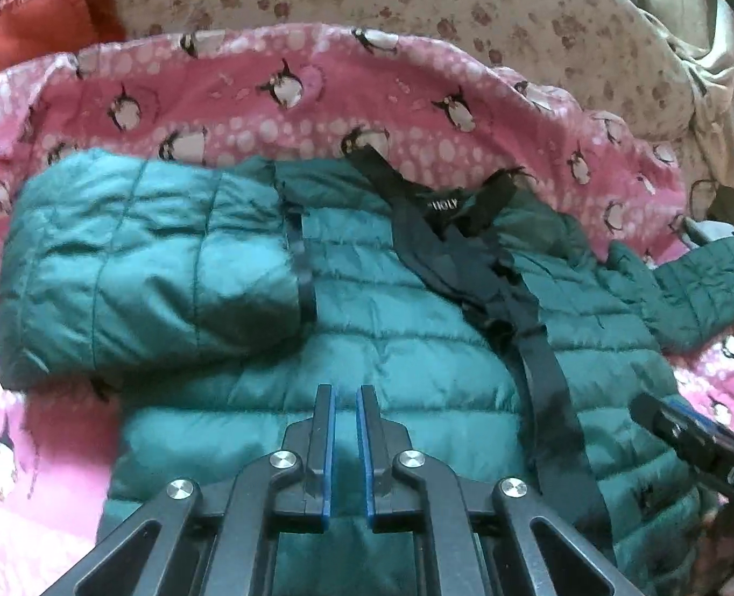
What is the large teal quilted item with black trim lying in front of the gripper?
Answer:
A puffer jacket
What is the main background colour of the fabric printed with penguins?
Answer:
The main background colour of the fabric is pink.
How much greater is the camera distance to the pink penguin blanket at 293,90 than to the surface at 332,272 (centimeters)?
Answer:
about 7.0 cm
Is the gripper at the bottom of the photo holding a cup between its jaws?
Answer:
No, the gripper is not holding a cup.
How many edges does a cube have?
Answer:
Twelve edges
